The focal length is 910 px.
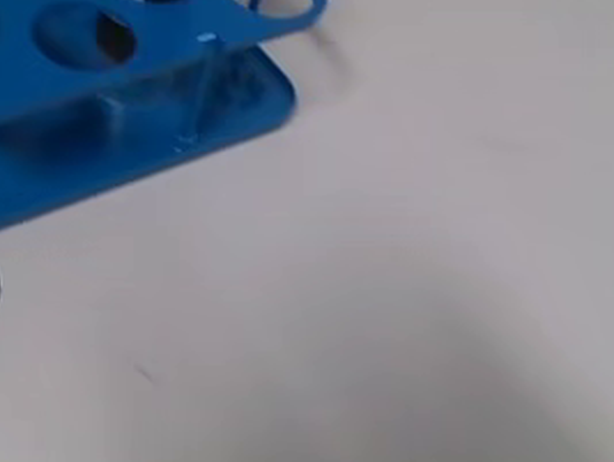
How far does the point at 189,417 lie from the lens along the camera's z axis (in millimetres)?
225

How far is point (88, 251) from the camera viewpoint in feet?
0.811

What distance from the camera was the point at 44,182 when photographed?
0.817 ft

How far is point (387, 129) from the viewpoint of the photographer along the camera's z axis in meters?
0.313

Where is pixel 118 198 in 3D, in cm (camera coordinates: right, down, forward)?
(-5.5, -0.9, 26.1)

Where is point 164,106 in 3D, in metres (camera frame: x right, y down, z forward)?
(-0.045, -0.039, 0.278)

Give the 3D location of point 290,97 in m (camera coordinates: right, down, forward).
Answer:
(-0.006, -0.045, 0.304)

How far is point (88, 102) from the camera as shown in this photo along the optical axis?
27.1 centimetres

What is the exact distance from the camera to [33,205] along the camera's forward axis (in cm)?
24.4

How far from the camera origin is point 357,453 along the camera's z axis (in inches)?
9.12

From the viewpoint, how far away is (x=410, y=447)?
0.236 m

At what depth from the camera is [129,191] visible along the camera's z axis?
0.264 metres

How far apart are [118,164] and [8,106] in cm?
5.6
